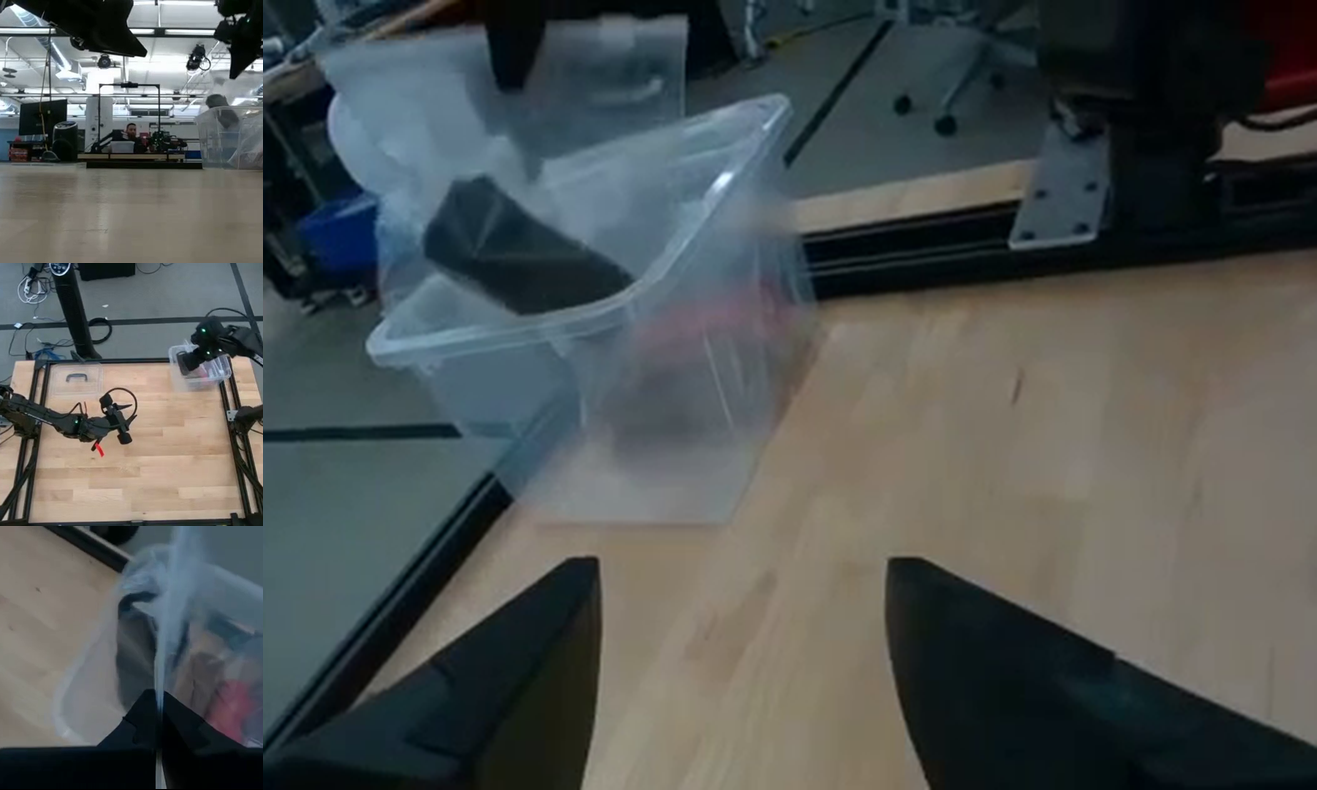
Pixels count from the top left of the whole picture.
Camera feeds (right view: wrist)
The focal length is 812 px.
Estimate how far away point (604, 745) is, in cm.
35.9
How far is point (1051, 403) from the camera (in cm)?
41.6
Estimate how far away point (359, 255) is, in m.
2.92
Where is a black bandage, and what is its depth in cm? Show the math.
Position in the image: (521, 250)
Endpoints: (496, 301), (547, 225)
Apparent span = sqrt((547 - 496)^2 + (301 - 225)^2) = 92 px
Actual span ≈ 4.4 cm
Distance from the camera = focal length * actual span / apparent span = 812 * 4.4 / 92 = 38.8 cm
